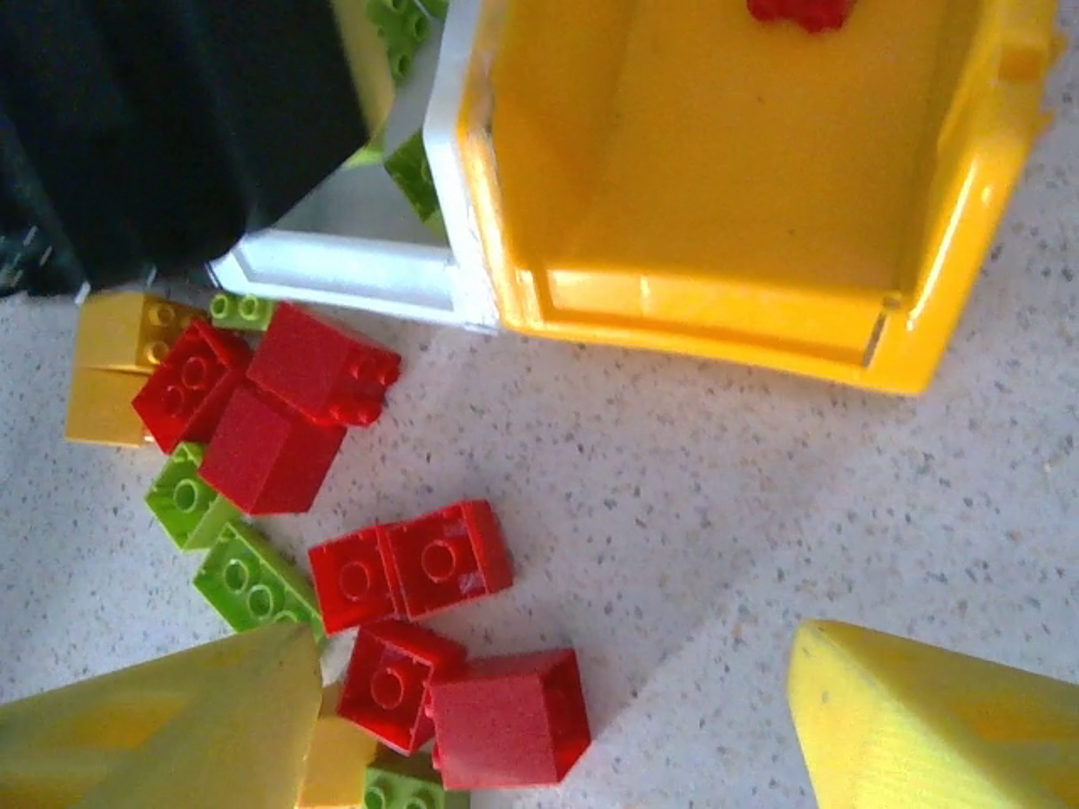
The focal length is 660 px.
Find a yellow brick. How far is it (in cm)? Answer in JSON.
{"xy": [128, 329], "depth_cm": 26.9}
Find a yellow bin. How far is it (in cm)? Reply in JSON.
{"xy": [705, 181], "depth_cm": 21.5}
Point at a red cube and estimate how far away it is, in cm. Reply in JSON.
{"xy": [511, 717], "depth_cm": 19.4}
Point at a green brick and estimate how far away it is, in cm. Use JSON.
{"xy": [189, 509], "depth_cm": 26.1}
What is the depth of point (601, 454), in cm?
22.3
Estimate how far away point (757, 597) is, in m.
0.20
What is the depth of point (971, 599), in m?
0.18
